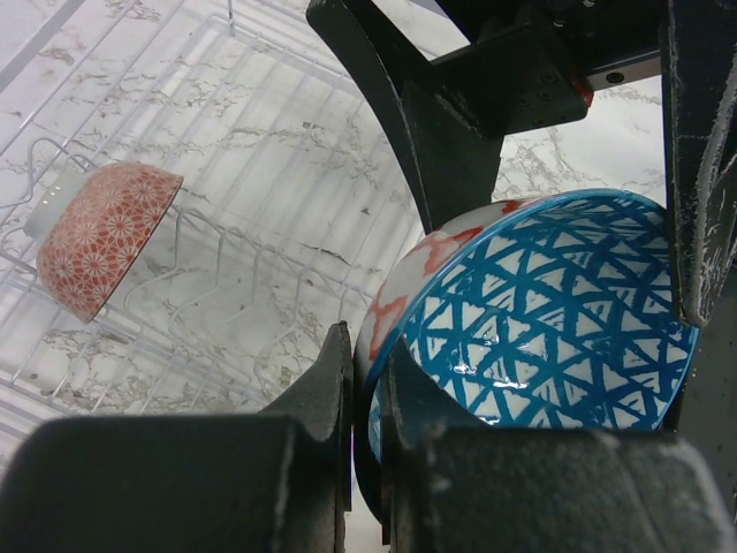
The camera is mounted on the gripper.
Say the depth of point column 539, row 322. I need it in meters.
Around 0.173 meters.

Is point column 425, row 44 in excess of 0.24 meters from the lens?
Yes.

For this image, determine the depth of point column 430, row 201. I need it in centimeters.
Around 17.3 centimeters.

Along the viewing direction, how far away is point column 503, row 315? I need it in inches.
Around 6.8 inches.

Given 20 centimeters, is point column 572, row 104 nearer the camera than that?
Yes.

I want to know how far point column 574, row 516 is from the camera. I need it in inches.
Around 1.2 inches.

